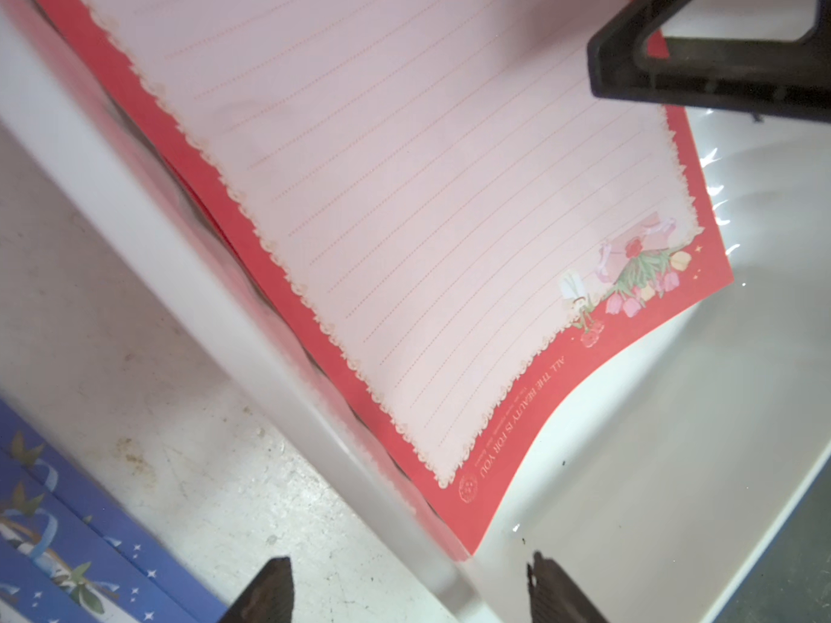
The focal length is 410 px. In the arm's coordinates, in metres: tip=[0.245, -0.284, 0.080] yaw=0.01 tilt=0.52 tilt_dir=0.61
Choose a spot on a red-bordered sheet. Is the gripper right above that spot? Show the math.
Red-bordered sheet: at (468, 223)
Where the gripper would land: (408, 583)
Gap right in the picture ≈ 0.054 m
Gap up in the picture ≈ 0.085 m
Picture right, in the arm's axes = (cos(yaw), sin(yaw)) = (cos(0.01), sin(0.01)) = (1.000, 0.010)
Picture up, in the arm's axes = (-sin(yaw), cos(yaw)) = (-0.010, 1.000)
Move = gap right × picture right + gap up × picture up = 0.054 × (1.000, 0.010) + 0.085 × (-0.010, 1.000) = (0.053, 0.086) m
Goal = tip + move = (0.245, -0.284) + (0.053, 0.086) = (0.298, -0.198) m
Distance to move = √(0.053² + 0.086²) = 0.101 m
Lined up (within 0.02 m)? 0.101 ≥ 0.02, so no
